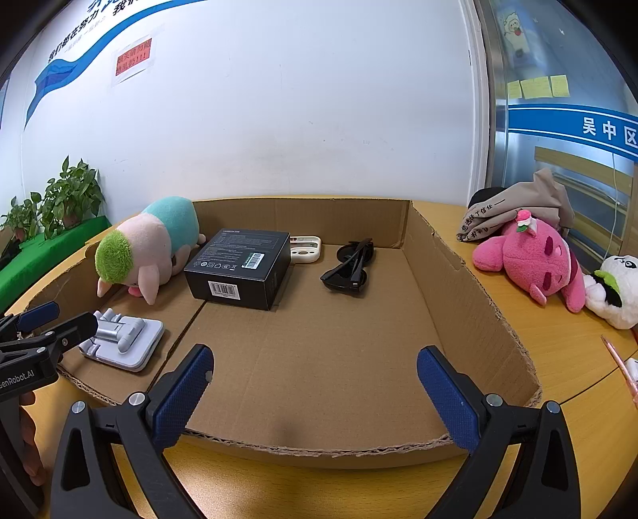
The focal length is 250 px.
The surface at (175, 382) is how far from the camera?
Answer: 74 mm
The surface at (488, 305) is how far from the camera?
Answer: 134 mm
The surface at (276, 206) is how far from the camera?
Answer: 371 mm
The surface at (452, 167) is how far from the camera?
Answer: 715 mm
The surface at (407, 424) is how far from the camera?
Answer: 138 mm
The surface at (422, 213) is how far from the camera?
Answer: 624 mm
